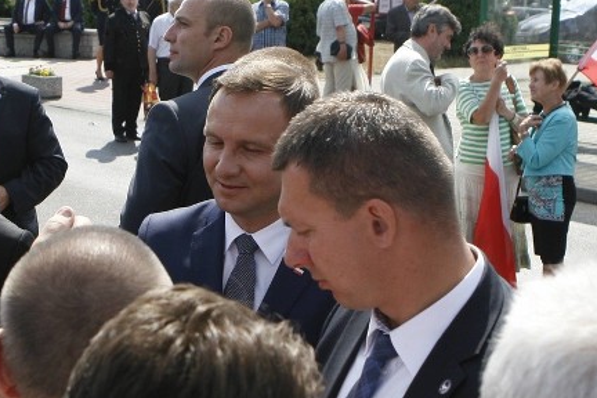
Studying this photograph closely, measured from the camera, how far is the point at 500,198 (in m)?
7.70

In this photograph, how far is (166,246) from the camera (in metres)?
3.65

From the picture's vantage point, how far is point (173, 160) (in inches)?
182

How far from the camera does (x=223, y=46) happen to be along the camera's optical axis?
5466 millimetres

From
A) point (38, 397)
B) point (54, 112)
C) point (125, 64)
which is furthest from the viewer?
point (54, 112)

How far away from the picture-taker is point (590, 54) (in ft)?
25.3

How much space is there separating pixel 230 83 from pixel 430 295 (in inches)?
53.4

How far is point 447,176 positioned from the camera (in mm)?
2606

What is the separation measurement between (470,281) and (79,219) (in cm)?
109

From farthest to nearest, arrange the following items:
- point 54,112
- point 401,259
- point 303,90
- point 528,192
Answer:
point 54,112 → point 528,192 → point 303,90 → point 401,259

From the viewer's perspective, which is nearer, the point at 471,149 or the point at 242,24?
the point at 242,24

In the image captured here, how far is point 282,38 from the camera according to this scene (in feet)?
59.6

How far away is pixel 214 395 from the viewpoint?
1419 mm

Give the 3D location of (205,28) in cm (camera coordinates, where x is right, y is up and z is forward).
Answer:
(-45, 82, 542)

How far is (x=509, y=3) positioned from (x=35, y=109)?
9955 millimetres

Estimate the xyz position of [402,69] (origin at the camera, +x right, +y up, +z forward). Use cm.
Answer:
(75, 94, 831)

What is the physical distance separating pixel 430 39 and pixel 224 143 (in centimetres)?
500

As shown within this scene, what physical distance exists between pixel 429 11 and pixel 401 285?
6.01 m

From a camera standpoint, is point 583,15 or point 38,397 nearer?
point 38,397

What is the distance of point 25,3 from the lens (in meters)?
24.0

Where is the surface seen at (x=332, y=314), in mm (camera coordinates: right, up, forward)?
(91, -314, 3100)

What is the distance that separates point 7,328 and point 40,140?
13.5ft

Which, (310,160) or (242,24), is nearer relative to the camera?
(310,160)
